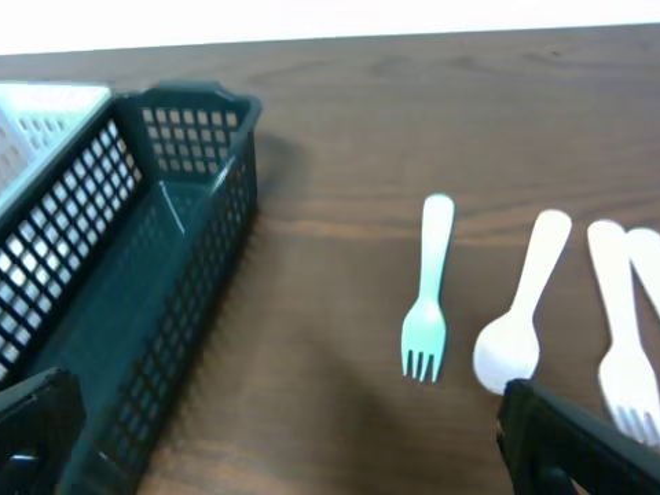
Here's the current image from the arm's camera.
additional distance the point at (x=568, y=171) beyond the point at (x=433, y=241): 5.0 cm
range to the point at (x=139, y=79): 52.0 cm
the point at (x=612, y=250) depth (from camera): 31.6 cm
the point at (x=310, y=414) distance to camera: 25.2 cm
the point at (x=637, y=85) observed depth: 45.1 cm
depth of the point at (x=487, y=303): 29.7 cm
